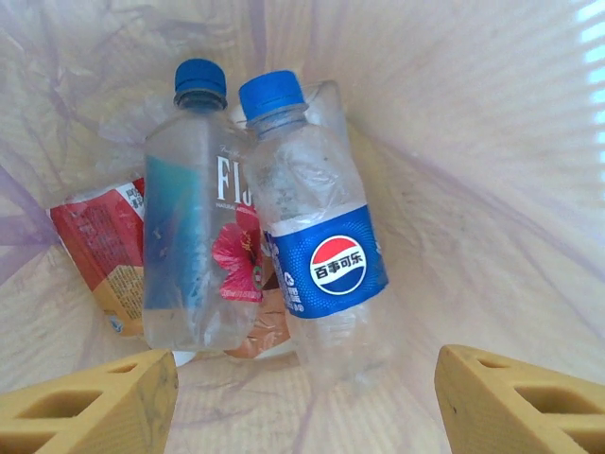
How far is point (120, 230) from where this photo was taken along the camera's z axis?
0.679 feet

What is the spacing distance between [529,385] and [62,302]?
0.226m

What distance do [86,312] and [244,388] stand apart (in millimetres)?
105

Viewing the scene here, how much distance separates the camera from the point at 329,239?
0.563ft

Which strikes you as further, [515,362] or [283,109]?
[283,109]

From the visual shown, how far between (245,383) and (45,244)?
0.467 ft

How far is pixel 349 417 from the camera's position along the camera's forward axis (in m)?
0.192

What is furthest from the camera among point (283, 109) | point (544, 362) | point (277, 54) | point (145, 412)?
point (277, 54)

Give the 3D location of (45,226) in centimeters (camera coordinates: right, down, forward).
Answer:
(-14.6, 0.0, 21.3)

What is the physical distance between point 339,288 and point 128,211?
12.4 cm

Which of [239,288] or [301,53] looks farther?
[301,53]

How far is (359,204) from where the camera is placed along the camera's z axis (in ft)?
0.588

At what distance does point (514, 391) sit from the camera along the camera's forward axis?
0.067 metres

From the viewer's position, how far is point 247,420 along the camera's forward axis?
0.201m

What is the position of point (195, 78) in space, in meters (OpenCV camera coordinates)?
(-0.053, -0.076, 0.190)

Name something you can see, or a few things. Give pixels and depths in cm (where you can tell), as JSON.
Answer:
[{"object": "red carton", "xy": [99, 252], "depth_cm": 21.0}, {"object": "liner", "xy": [492, 180]}]

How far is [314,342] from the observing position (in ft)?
0.589

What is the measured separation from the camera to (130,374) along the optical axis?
0.251 feet
